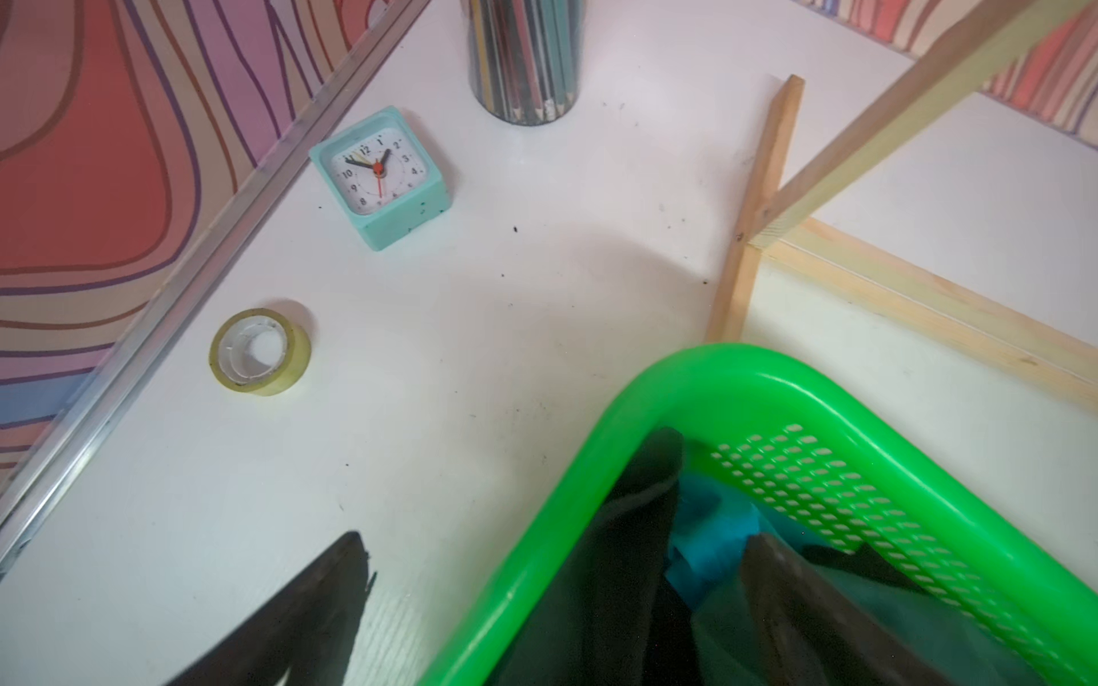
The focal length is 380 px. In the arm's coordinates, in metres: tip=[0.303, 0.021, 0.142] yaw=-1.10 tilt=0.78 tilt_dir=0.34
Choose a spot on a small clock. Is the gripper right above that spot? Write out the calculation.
Small clock: pixel (381, 178)
Spot straight below the gripper: (537, 531)
Error right in the image ≈ -0.089 m
Error up in the image ≈ 0.173 m
Image right, in the arm's axes = (cos(yaw), sin(yaw)) = (cos(-1.10), sin(-1.10)) = (0.454, -0.891)
Image up, in the arm's axes = (-sin(yaw), cos(yaw)) = (0.891, 0.454)
Move = error right × image right + error up × image up = -0.089 × (0.454, -0.891) + 0.173 × (0.891, 0.454) = (0.114, 0.158) m
Goal = tip + move = (0.303, 0.021) + (0.114, 0.158) = (0.417, 0.179) m
Length of the move = √(0.114² + 0.158²) = 0.195 m
Lined up (within 0.02 m)? 0.195 ≥ 0.02, so no
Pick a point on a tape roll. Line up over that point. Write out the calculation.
Tape roll: pixel (261, 350)
Spot straight below the gripper: (537, 531)
Error right in the image ≈ -0.151 m
Error up in the image ≈ 0.079 m
Image right, in the arm's axes = (cos(yaw), sin(yaw)) = (cos(-1.10), sin(-1.10)) = (0.454, -0.891)
Image up, in the arm's axes = (-sin(yaw), cos(yaw)) = (0.891, 0.454)
Move = error right × image right + error up × image up = -0.151 × (0.454, -0.891) + 0.079 × (0.891, 0.454) = (0.002, 0.170) m
Goal = tip + move = (0.303, 0.021) + (0.002, 0.170) = (0.305, 0.191) m
Length of the move = √(0.002² + 0.170²) = 0.170 m
Already lined up (within 0.02 m)? 0.170 ≥ 0.02, so no
